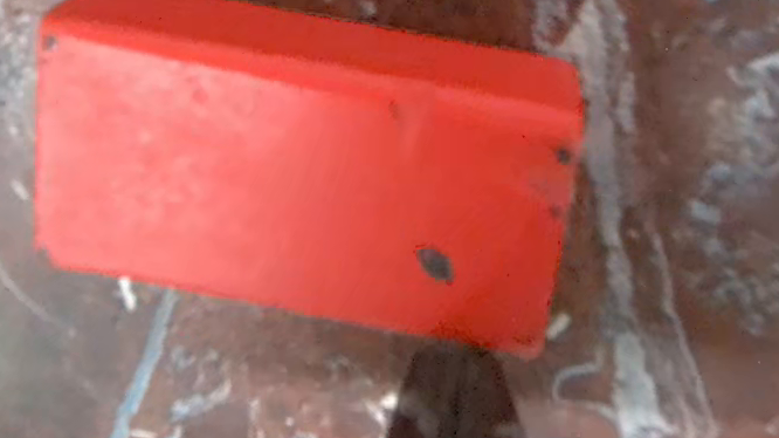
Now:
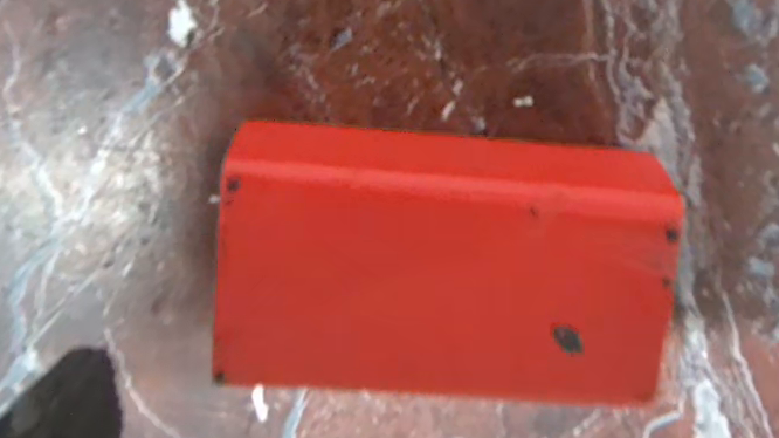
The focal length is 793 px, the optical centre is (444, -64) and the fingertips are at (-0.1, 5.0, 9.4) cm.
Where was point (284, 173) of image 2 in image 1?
[107, 35]
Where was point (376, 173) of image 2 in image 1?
[212, 47]
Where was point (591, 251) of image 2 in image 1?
[463, 164]
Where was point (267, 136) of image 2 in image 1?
out of view
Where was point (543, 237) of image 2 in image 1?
[406, 141]
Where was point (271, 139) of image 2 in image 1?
out of view
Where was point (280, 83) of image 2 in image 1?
out of view
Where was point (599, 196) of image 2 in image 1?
[474, 100]
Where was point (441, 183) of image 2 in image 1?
[286, 65]
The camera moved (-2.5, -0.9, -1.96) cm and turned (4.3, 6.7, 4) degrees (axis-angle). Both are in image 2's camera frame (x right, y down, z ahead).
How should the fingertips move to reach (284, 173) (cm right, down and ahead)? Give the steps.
Match in image 1: (107, 35)
Lens distortion: small
Without the rotation = (107, 35) rotated by (-4.3, -6.7, -4) degrees = (-4, 133)
Parallax in x = -4 - 284 = -288 px
Pixels from centre = -4 - 444 = -448 px
Depth = (focal length × move right - pixels from centre × move ahead) / parallax = (793 × (-2.5) - (-448) × (-1.96)) / (-288) = (-1982.5 - 878.08) / (-288) = -2860.58 / (-288) = 9.9 cm
Right of the camera ≈ -2.0 cm
Down from the camera ≈ 2.8 cm
From the fingertips = (right, down, depth) - fingertips = (-2.0, 2.8, 9.9) - (-0.1, 5.0, 9.4) = (-1.9, -2.2, 0.5) cm
Is that point where the fingertips would close? maybe
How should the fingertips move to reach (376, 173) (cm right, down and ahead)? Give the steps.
Match in image 1: (212, 47)
Lens distortion: small
Without the rotation = (212, 47) rotated by (-4.3, -6.7, -4) degrees = (114, 135)
Parallax in x = 114 - 376 = -262 px
Pixels from centre = 114 - 444 = -330 px
Depth = (focal length × move right - pixels from centre × move ahead) / parallax = (793 × (-2.5) - (-330) × (-1.96)) / (-262) = (-1982.5 - 646.8) / (-262) = -2629.3 / (-262) = 10.0 cm
Right of the camera ≈ -0.9 cm
Down from the camera ≈ 2.8 cm
From the fingertips = (right, down, depth) - fingertips = (-0.9, 2.8, 10.0) - (-0.1, 5.0, 9.4) = (-0.8, -2.2, 0.6) cm
Is that point where the fingertips would close? no
